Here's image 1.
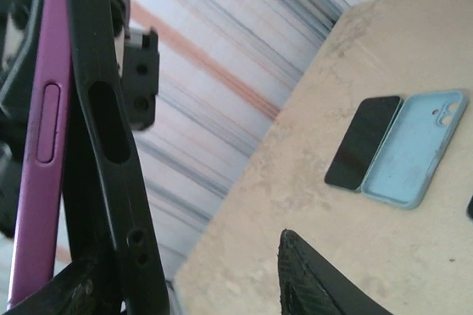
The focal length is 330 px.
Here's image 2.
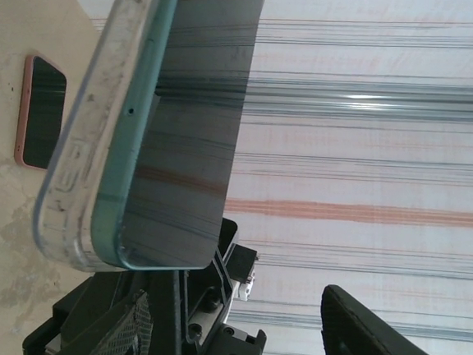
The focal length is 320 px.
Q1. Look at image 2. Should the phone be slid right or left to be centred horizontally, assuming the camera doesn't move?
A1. right

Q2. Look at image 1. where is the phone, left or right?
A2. right

